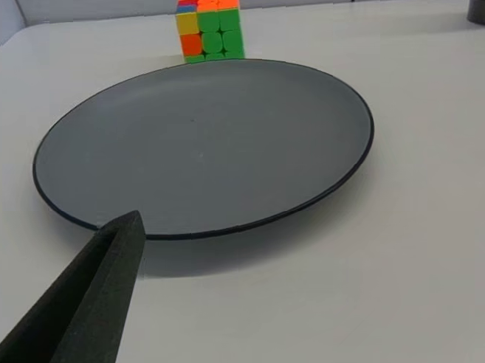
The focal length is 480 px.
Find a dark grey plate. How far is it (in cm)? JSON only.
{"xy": [215, 143], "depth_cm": 33.9}
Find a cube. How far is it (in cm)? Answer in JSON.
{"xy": [208, 9], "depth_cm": 40.6}
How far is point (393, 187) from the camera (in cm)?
29.8
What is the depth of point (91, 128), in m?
0.35
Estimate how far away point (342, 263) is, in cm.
25.2
